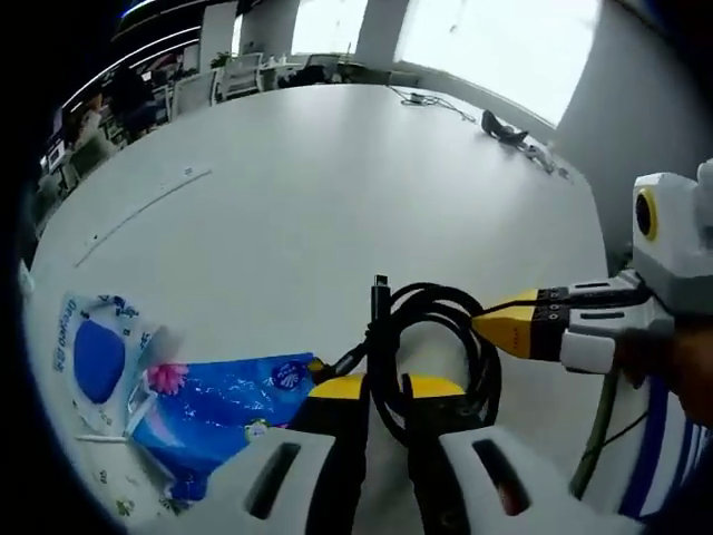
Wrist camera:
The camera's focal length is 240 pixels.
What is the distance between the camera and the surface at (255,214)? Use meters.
0.215 m.
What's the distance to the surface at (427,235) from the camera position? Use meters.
0.240 m.
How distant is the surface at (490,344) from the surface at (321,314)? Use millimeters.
126 mm.
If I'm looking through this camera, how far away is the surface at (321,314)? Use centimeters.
16.7 cm.
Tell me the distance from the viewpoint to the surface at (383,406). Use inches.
4.7 in.
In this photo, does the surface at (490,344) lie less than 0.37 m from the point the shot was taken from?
Yes.
